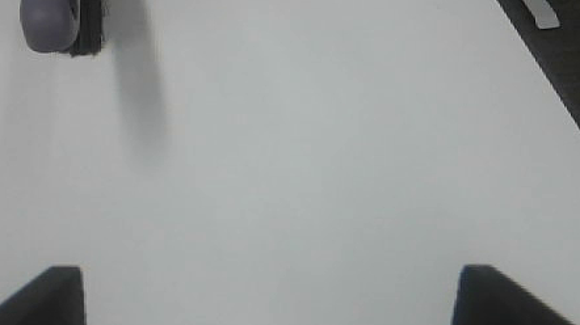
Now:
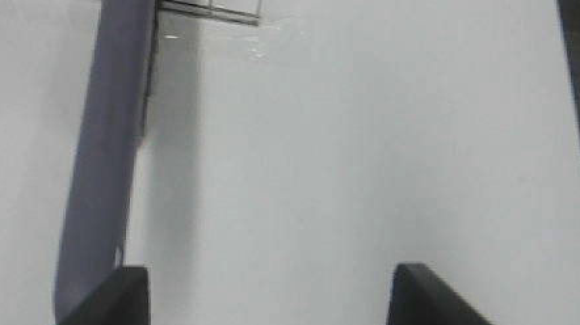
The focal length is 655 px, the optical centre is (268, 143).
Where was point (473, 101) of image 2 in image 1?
out of view
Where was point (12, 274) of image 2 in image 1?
[13, 144]
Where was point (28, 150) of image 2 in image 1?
[10, 64]
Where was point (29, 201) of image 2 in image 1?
[18, 96]
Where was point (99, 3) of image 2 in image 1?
out of view
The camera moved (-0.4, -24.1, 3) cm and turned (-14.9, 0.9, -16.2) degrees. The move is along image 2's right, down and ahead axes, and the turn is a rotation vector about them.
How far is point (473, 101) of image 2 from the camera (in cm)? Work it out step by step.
In image 1: out of view, so can't triangulate
Depth by eye ≈ 51.8 cm
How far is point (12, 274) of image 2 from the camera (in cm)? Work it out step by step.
In image 1: (13, 144)
Lens distortion: small
With the camera's turn undone = (13, 144) rotated by (14.9, -0.9, 16.2) degrees = (24, -107)
Parallax in y = -107 - 274 = -381 px
Pixels from centre = -107 - 143 = -250 px
Depth = (focal length * move down - pixels from centre * move ahead) / parallax = (655 * (-24.1) - (-250) * 3) / (-381) = (-15785.5 - (-750)) / (-381) = -15035.5 / (-381) = 39.5 cm
